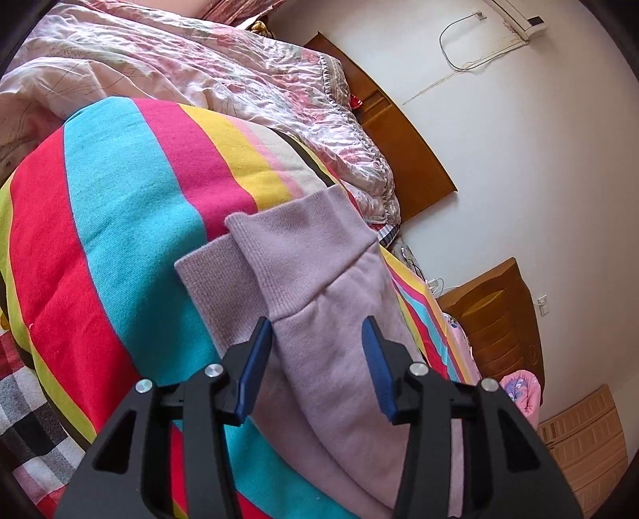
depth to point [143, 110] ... 131 mm
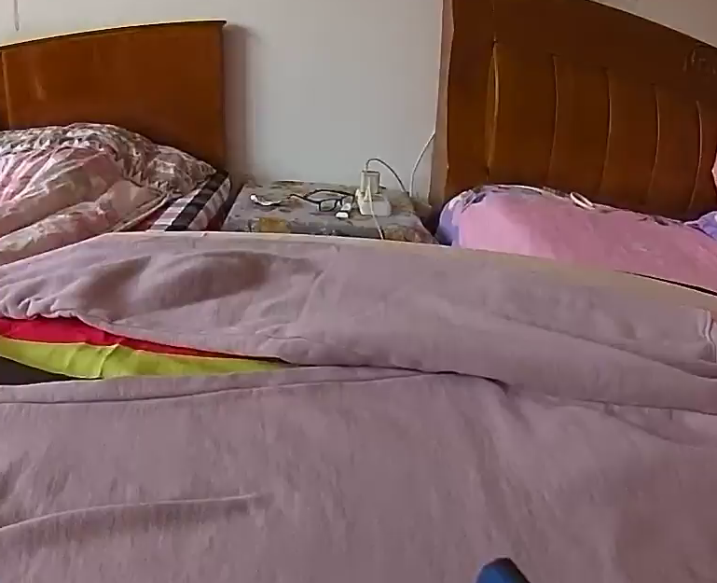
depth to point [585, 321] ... 538 mm
